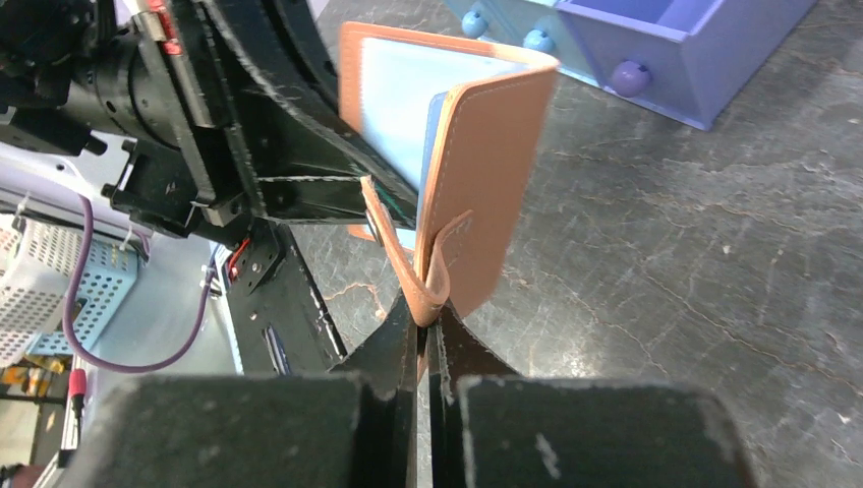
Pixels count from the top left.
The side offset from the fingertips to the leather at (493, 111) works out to 20 millimeters to the right.
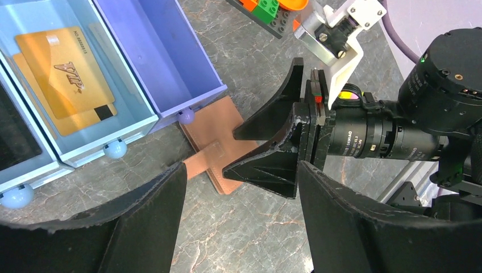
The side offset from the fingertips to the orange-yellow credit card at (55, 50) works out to 180 millimeters to the left.
